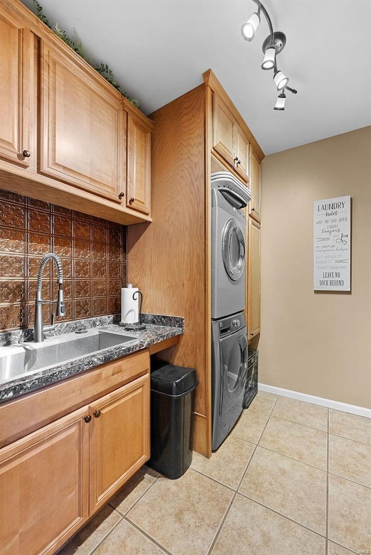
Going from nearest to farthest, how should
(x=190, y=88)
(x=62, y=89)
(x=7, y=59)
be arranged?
(x=7, y=59) < (x=62, y=89) < (x=190, y=88)

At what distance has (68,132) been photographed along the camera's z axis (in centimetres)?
136

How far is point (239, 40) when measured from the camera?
1.43m

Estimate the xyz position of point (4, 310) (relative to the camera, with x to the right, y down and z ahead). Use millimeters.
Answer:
(-1019, 186, 1379)

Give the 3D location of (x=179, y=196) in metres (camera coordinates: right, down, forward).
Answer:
(-0.04, -0.60, 1.81)

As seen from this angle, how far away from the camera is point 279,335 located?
2.75 metres

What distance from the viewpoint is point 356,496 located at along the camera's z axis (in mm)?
1439

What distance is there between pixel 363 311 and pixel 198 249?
1.79m

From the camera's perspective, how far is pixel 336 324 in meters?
2.46

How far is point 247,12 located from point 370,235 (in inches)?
78.9

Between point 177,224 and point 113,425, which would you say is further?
point 177,224

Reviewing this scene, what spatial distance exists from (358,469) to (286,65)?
9.04ft

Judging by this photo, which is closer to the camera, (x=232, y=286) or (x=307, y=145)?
(x=232, y=286)

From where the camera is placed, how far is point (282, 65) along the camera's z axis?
1638mm

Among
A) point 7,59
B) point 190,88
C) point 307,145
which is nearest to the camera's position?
point 7,59

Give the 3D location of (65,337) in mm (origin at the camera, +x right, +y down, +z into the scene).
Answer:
(-770, 384, 1577)

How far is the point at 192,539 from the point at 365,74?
9.80ft

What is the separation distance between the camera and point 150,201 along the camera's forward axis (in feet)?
6.41

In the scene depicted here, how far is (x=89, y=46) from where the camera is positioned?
147 centimetres

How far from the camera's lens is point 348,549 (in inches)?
45.3

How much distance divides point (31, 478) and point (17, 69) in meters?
1.75

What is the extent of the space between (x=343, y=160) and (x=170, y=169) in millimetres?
1787

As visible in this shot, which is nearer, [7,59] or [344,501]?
[7,59]
